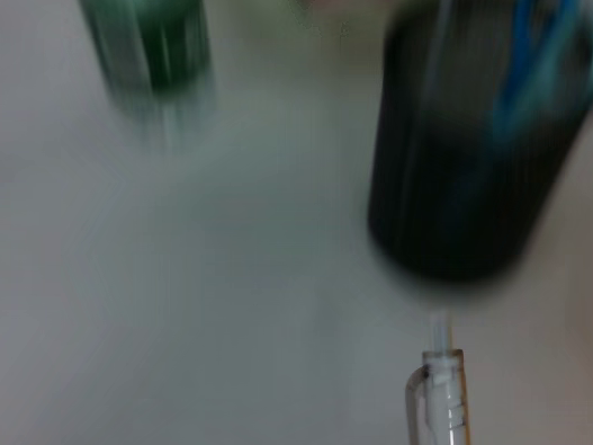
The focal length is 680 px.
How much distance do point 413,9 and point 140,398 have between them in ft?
0.65

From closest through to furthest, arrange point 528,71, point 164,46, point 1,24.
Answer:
point 528,71, point 164,46, point 1,24

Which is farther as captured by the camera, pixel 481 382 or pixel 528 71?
pixel 481 382

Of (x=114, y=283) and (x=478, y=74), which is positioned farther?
(x=114, y=283)

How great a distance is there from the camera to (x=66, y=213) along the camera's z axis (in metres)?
0.34

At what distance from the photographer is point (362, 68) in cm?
39.2

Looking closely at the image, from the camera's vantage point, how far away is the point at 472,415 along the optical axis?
28.8 centimetres

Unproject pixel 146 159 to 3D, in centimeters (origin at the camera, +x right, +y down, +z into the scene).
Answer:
(-7.9, -3.3, 36.1)

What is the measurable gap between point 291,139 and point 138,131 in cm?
8.3

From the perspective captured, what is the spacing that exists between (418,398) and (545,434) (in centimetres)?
5.3

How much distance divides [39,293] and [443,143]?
197 millimetres

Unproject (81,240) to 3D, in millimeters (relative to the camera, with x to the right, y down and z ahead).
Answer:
(-106, 9, 336)

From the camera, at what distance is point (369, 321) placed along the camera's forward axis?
31.1 cm

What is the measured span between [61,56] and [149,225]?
13.1 centimetres

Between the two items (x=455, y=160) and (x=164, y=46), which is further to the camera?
(x=164, y=46)

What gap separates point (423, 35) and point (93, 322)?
191 mm

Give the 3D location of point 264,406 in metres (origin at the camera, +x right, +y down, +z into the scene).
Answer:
(-0.014, 0.079, 0.291)

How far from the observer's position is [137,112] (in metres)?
0.37

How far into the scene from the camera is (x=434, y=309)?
314 mm

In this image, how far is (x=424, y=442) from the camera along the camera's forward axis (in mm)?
282

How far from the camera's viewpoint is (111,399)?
29.3cm

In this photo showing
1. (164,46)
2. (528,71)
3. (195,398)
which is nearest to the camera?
(528,71)

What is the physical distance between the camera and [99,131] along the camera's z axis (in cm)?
37.1
